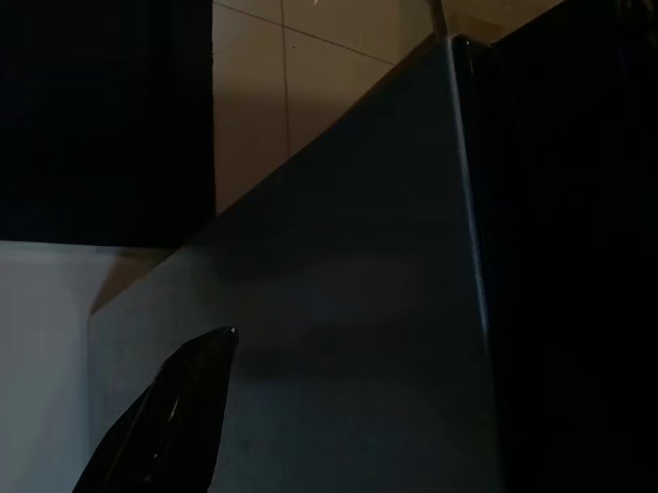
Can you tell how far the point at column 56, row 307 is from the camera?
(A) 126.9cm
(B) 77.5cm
(B)
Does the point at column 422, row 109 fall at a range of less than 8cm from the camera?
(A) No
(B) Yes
(A)
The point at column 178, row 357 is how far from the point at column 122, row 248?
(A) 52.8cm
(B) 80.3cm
(B)
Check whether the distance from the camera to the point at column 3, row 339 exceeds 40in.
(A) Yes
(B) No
(B)
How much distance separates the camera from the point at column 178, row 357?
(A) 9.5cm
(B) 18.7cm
(A)
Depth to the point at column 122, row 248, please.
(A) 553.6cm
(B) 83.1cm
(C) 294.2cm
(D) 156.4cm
(B)
